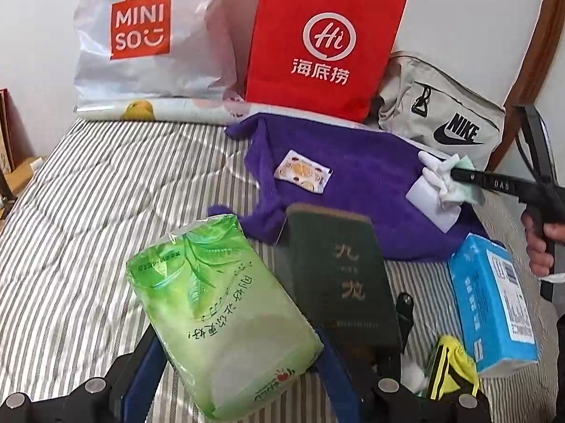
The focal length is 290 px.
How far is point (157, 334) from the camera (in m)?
0.103
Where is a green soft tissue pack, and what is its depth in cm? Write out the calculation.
Location: (217, 304)
Opposite edges: (165, 351), (279, 283)
Span in the image = sqrt((279 - 165)**2 + (351 - 283)**2) = 133 px
True span ~ 5.0 cm
Depth = focal length * true span / span in the image = 290 * 5.0 / 133 = 10.9 cm
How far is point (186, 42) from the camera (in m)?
0.298
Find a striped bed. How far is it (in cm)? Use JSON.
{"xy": [66, 267], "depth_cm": 23.4}
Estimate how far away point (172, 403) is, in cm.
18.3
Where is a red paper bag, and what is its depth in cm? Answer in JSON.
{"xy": [321, 40], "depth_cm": 34.2}
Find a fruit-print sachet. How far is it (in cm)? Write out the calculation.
Location: (302, 171)
Opposite edges: (281, 162), (325, 185)
Span in the image = sqrt((325 - 281)**2 + (185 - 162)**2) = 50 px
True span ~ 6.2 cm
Depth = focal length * true span / span in the image = 290 * 6.2 / 50 = 36.0 cm
